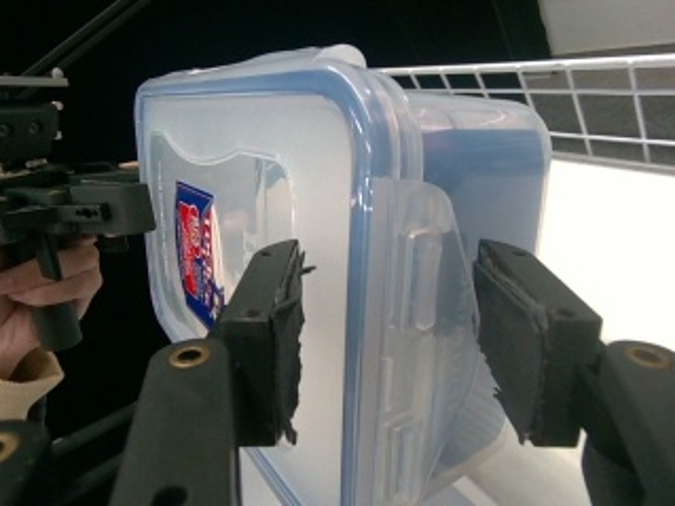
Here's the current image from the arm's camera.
Distance from camera to the spot at pixel [377, 462]: does it exceed 20 cm? (Y/N)

N.

Depth reading at the spot at pixel [202, 420]? A rough figure will do.

5 cm.

The spot at pixel [377, 462] from the spot at pixel [257, 411], distance? A rough figure will do.

4 cm.

depth of the spot at pixel [589, 403]
A rough figure will do.

7 cm.

How far is the spot at pixel [183, 181] from where the picture was taken? A rough figure will do.

23 cm.

